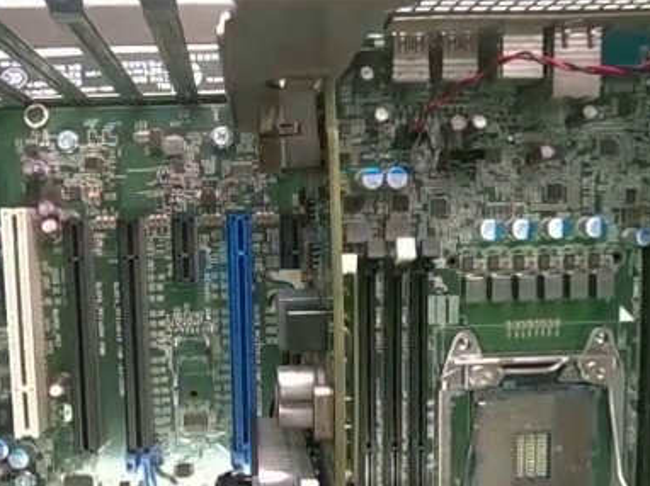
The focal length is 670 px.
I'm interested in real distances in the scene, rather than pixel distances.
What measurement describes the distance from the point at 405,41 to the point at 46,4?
0.453 feet

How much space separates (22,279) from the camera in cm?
23.4

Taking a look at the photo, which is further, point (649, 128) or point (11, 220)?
point (649, 128)

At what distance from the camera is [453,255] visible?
0.271 metres

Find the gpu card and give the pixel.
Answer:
(295, 386)

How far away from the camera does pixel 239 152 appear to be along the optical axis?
258 millimetres

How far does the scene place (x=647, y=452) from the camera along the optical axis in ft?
0.918

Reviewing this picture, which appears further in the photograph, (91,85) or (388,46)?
(388,46)

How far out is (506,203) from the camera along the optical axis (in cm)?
27.3

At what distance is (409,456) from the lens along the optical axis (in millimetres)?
269

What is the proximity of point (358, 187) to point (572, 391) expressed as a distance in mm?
120

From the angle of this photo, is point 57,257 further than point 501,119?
No

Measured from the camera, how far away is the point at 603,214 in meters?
0.278

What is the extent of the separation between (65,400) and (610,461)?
22.1 centimetres

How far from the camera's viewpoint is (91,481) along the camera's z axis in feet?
0.825

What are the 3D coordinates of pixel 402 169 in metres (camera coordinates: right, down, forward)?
(0.029, -0.028, 0.262)

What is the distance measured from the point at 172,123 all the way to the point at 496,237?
0.131 metres

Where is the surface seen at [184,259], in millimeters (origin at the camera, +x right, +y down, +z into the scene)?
(-53, 6, 248)
